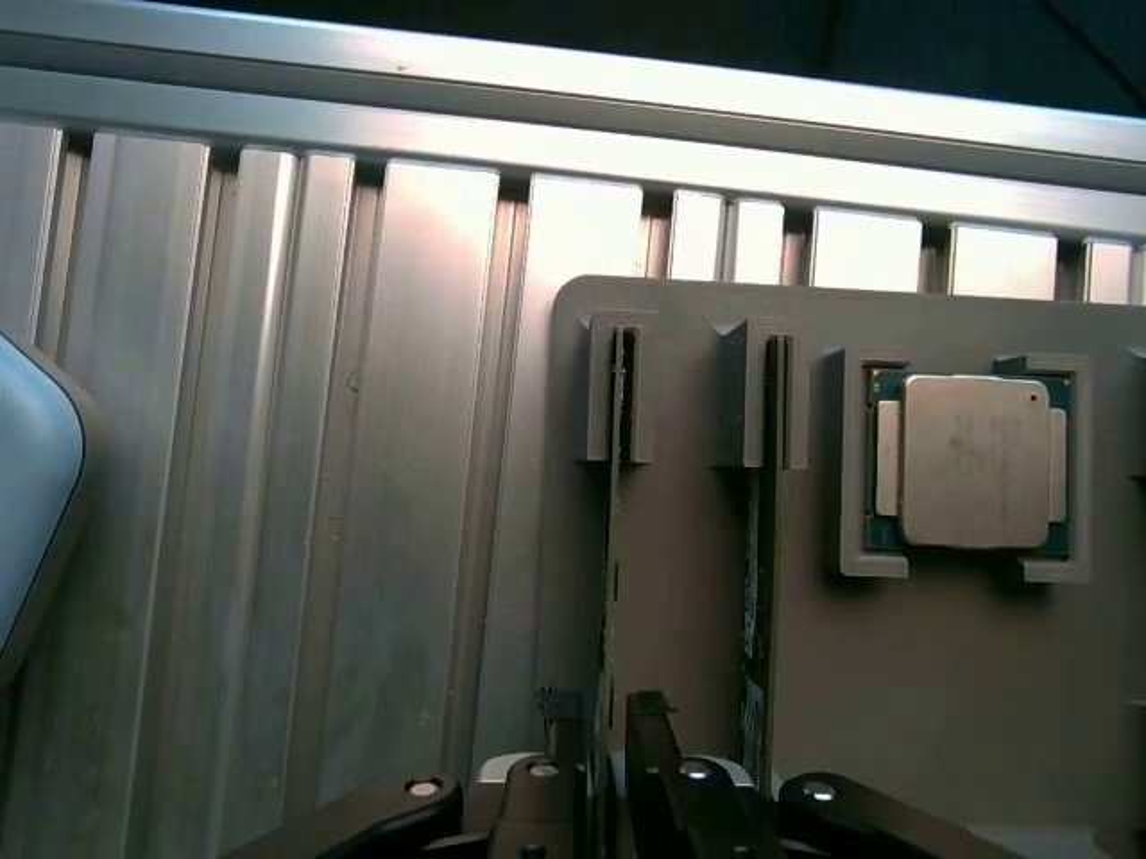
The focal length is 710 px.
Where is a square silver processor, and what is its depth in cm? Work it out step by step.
Location: (976, 430)
Edges: (974, 376), (974, 548)
Apparent span = 548 - 376 = 172 px
Actual span ≈ 4.2 cm
Depth = focal length * actual span / apparent span = 710 * 4.2 / 172 = 17.3 cm
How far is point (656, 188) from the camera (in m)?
0.195
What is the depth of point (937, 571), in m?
0.184
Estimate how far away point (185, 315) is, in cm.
18.8
